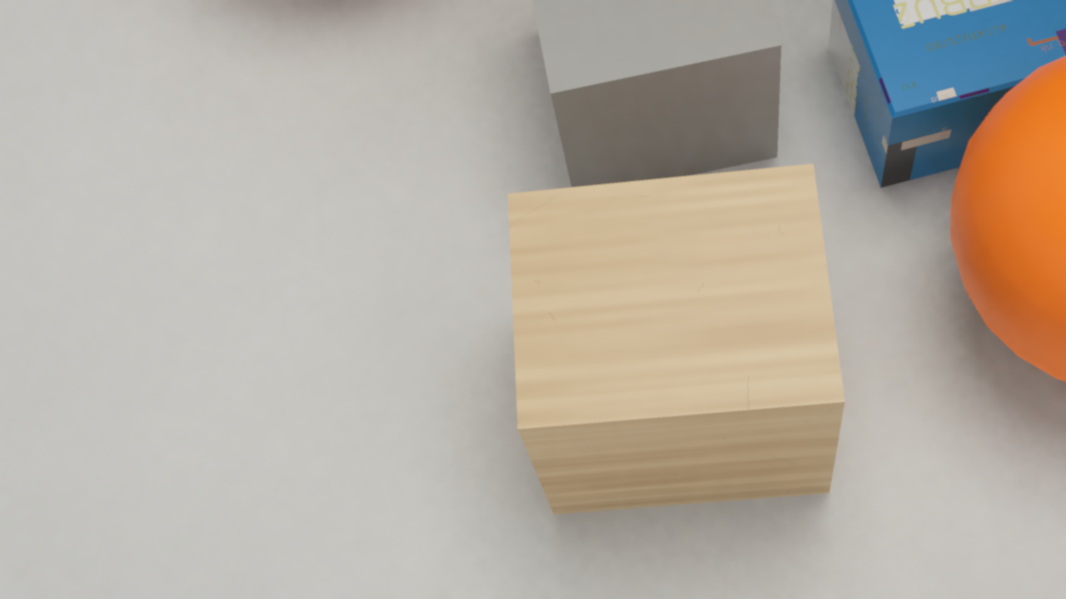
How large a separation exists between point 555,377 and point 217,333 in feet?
0.355

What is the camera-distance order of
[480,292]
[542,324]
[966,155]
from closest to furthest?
[542,324] < [966,155] < [480,292]

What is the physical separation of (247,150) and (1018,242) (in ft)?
0.604

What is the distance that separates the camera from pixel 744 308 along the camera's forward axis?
11.29 inches

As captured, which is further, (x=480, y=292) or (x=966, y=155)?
(x=480, y=292)

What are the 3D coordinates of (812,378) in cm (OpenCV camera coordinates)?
(5.0, 1.4, 28.0)

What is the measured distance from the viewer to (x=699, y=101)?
1.093 feet

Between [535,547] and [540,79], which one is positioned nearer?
[535,547]

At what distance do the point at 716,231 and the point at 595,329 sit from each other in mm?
30

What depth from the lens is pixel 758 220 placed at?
0.962 ft

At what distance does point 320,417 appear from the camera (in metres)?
0.351

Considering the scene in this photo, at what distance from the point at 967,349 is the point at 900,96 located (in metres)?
0.057

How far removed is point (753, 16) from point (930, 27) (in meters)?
0.040

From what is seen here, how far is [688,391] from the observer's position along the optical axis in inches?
11.09

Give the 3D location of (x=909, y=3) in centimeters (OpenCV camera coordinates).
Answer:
(8.0, -6.3, 33.6)

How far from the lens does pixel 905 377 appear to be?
0.337 meters

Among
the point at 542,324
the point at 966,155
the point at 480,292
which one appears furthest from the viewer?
the point at 480,292

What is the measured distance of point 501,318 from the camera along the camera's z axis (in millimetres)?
355

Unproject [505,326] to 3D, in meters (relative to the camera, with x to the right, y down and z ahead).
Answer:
(-0.006, 0.006, 0.354)

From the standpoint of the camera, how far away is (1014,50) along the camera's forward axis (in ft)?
1.076

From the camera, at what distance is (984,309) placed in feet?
1.015

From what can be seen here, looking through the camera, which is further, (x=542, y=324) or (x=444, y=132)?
(x=444, y=132)

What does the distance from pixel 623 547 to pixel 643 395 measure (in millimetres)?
59
